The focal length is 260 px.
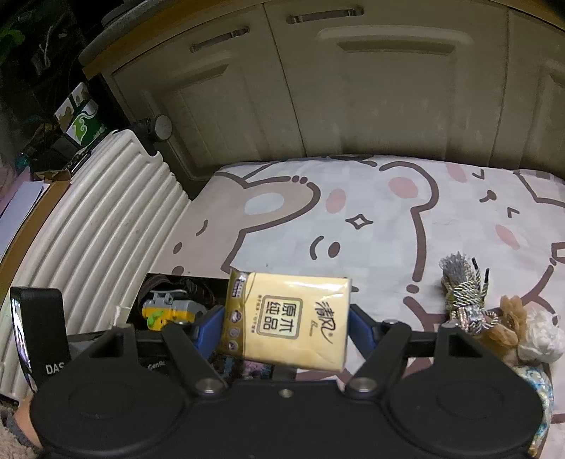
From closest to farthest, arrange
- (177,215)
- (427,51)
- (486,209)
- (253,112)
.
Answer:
(427,51)
(486,209)
(253,112)
(177,215)

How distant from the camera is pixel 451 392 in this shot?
4.6 cm

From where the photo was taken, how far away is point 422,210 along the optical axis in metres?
0.327

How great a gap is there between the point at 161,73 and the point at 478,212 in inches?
22.37

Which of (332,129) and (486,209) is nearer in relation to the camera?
(486,209)

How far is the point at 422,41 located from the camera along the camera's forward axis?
0.790 feet

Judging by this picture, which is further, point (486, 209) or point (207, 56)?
point (207, 56)

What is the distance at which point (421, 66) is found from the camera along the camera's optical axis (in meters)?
0.272

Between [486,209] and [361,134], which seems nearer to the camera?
[486,209]

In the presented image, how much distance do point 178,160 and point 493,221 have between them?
0.609m

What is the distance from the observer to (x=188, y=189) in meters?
0.570

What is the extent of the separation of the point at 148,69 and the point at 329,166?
0.384m

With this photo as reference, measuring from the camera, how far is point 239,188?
17.95 inches

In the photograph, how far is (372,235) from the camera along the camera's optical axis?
1.069ft

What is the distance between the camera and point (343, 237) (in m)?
0.336

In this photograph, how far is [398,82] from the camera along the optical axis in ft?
1.005

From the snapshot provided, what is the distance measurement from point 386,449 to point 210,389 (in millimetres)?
41

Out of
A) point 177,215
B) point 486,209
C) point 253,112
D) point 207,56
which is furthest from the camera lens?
point 177,215

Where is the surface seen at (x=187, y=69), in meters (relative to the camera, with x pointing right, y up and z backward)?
(-0.171, 0.303, -0.355)

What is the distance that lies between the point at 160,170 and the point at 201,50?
21.9 cm

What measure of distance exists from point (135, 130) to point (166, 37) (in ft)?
0.554

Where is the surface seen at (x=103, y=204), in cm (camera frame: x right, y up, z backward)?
(-26.7, 6.0, -31.4)

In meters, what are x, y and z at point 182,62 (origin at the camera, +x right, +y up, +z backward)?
(-0.178, 0.312, -0.344)
